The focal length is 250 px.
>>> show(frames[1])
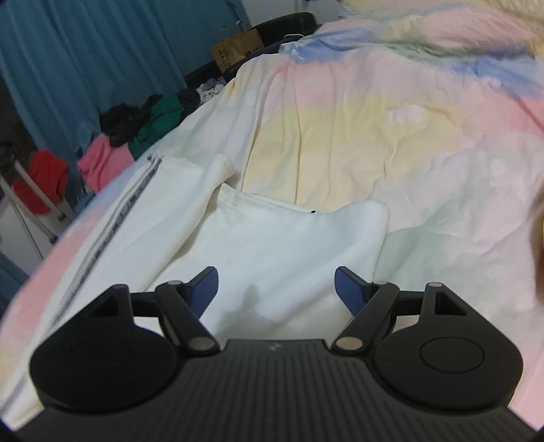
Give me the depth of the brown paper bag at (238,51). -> Approximately 1338 millimetres.
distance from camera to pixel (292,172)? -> Estimated at 322 millimetres.
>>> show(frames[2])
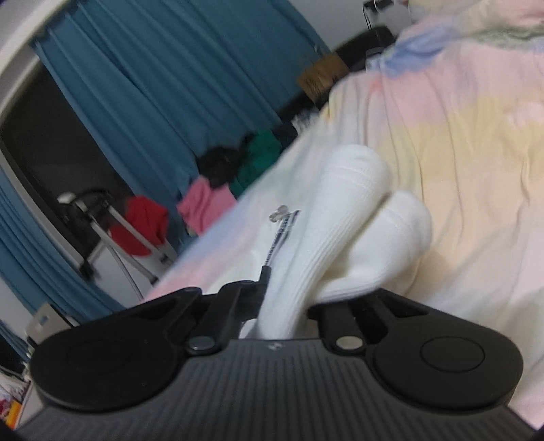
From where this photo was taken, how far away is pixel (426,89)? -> 358 millimetres from the camera.
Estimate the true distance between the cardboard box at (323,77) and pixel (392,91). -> They're about 1141 millimetres apart.
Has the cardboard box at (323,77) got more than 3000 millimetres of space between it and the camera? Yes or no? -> No
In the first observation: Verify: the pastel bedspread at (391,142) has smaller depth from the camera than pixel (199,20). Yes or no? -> Yes
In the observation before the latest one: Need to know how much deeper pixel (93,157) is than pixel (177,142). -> About 642 millimetres further away.
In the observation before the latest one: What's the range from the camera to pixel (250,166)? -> The depth is 353 millimetres.
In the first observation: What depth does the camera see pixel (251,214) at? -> It's roughly 284 millimetres from the lens.
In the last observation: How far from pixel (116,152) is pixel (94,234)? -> Close to 718 millimetres.
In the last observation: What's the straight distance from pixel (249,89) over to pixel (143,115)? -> ~751 millimetres
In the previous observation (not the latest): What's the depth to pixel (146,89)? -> Roughly 1399 millimetres from the viewpoint.
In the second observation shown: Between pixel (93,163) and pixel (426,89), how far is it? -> It's about 1996 millimetres.
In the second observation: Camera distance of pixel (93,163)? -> Somewhere near 1497 millimetres.
